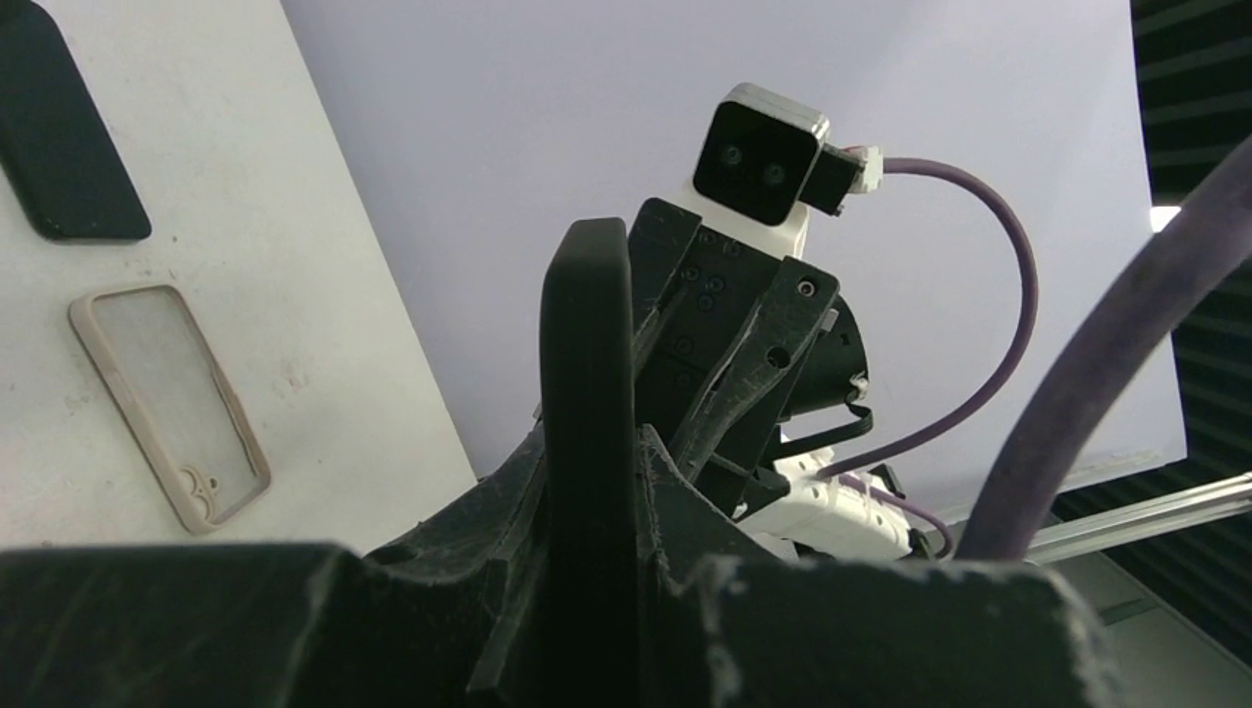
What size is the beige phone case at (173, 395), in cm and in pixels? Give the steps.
True span ≈ 15.2 cm
Endpoints: (115, 289), (237, 511)
Apparent span = √((237 − 115)² + (511 − 289)²) = 253 px
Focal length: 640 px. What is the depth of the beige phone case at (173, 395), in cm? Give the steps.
Distance = focal length × true span ÷ apparent span = 640 × 15.2 ÷ 253 = 38.5 cm
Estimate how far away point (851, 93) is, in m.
0.752
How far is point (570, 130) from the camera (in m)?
0.754
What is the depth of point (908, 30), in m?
0.736
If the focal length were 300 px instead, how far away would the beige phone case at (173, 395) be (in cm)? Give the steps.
Distance = focal length × true span ÷ apparent span = 300 × 15.2 ÷ 253 = 18.0 cm
